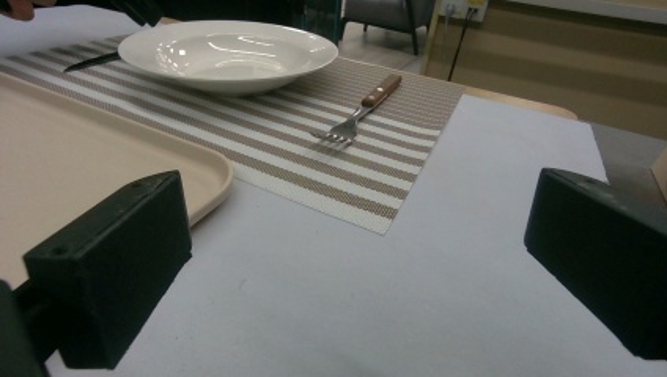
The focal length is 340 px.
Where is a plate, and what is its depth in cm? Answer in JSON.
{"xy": [230, 58], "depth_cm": 40.2}
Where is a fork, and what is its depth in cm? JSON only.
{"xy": [342, 134], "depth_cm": 28.6}
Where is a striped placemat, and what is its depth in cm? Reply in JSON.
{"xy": [351, 181], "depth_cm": 23.4}
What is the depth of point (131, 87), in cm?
33.3
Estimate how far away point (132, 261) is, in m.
0.065
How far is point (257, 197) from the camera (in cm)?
21.4
